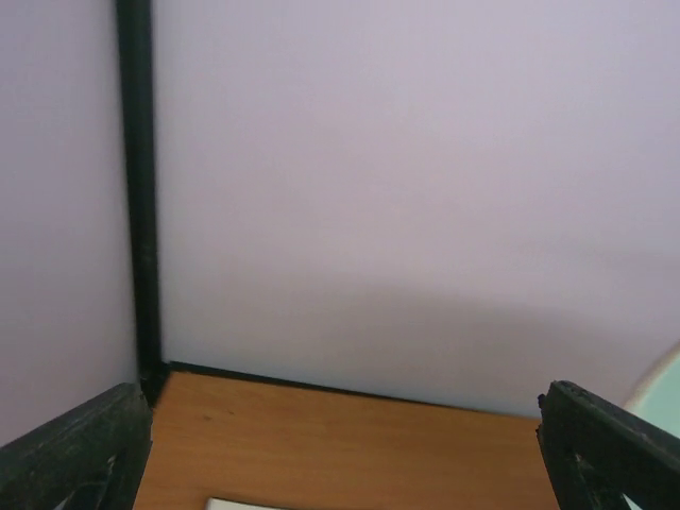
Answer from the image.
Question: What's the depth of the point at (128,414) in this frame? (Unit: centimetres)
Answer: 8.6 centimeters

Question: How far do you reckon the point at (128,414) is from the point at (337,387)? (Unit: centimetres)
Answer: 62.0 centimeters

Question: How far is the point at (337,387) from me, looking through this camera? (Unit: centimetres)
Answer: 67.7 centimeters

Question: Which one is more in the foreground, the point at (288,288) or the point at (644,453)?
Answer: the point at (644,453)

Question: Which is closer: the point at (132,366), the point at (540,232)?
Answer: the point at (540,232)

